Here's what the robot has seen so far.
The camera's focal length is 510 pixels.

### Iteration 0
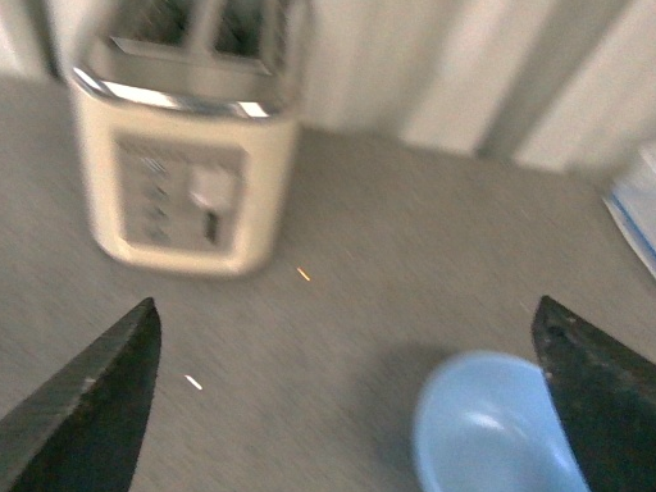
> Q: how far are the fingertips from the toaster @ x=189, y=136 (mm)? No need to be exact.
282 millimetres

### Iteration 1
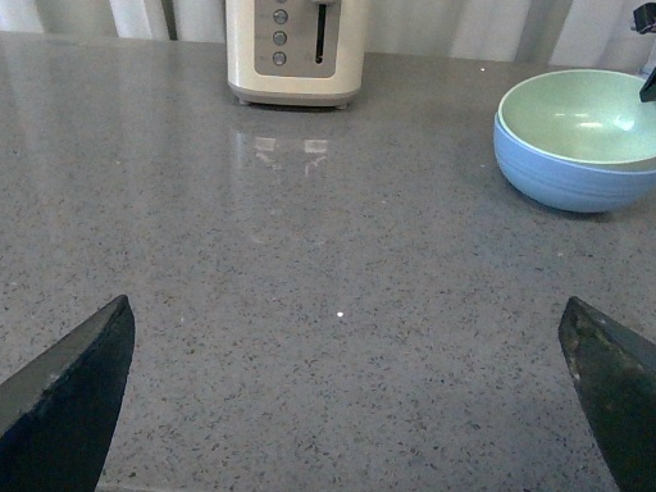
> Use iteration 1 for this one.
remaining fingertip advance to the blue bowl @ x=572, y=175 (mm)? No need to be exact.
255 millimetres
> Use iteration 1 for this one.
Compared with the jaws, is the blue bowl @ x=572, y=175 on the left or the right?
right
